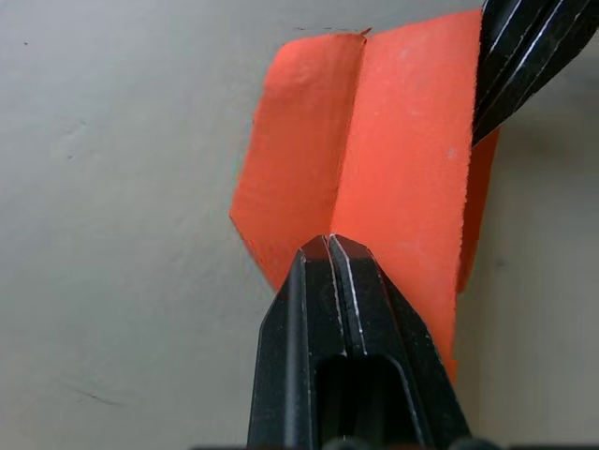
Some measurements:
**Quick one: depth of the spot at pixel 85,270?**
It's roughly 12.3 centimetres from the lens.

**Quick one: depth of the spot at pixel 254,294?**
It's roughly 11.5 centimetres from the lens.

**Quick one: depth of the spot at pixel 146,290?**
It's roughly 11.9 centimetres from the lens.

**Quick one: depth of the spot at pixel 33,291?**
It's roughly 12.0 centimetres from the lens.

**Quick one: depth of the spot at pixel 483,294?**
It's roughly 11.7 centimetres from the lens.

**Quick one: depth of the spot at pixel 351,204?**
It's roughly 11.1 centimetres from the lens.

